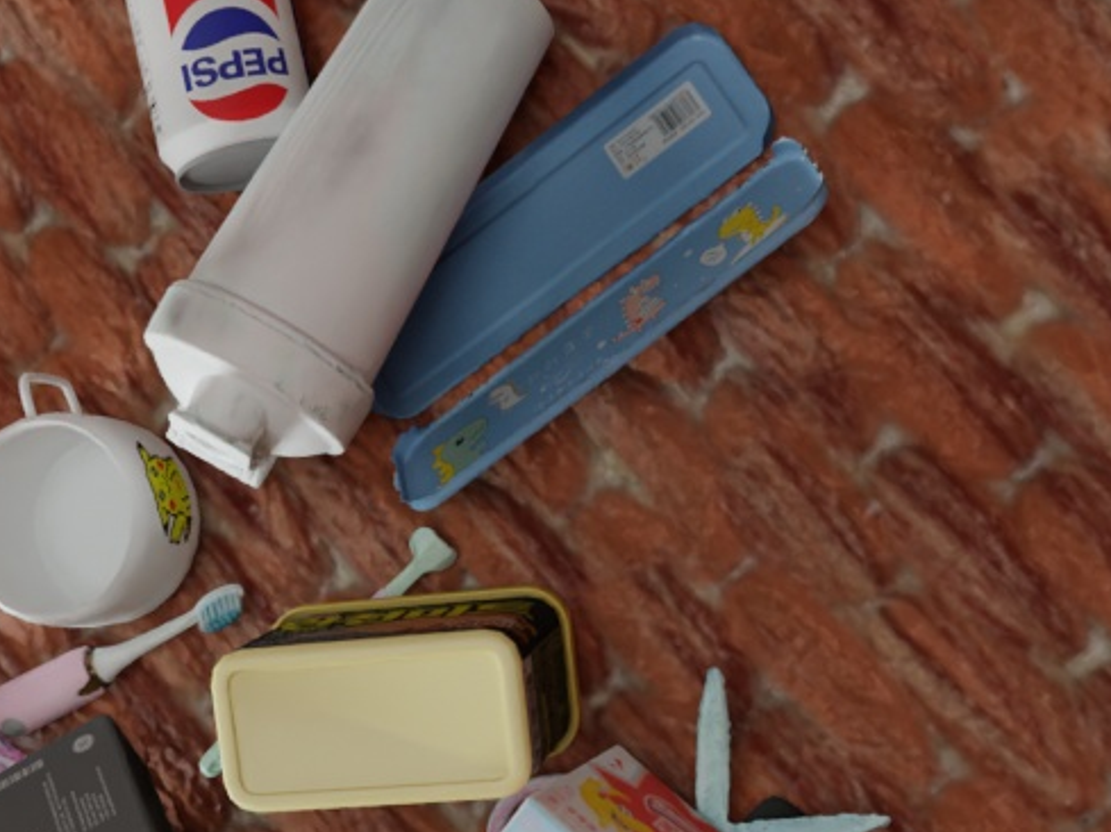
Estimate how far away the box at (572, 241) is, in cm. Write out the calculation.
Endpoints: (379, 407), (769, 105)
Physical size ≈ 20.1 cm
Size in pixels = √((769 − 379)² + (407 − 105)²) = 493 px
Focal length ≈ 2080 px
Depth = focal length × physical size / size in pixels = 2080 × 20.1 / 493 = 84.8 cm
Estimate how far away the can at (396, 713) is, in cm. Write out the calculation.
Endpoints: (213, 718), (578, 688)
Physical size ≈ 14.8 cm
Size in pixels = √((578 − 213)² + (718 − 688)²) = 366 px
Depth = focal length × physical size / size in pixels = 2080 × 14.8 / 366 = 84.1 cm
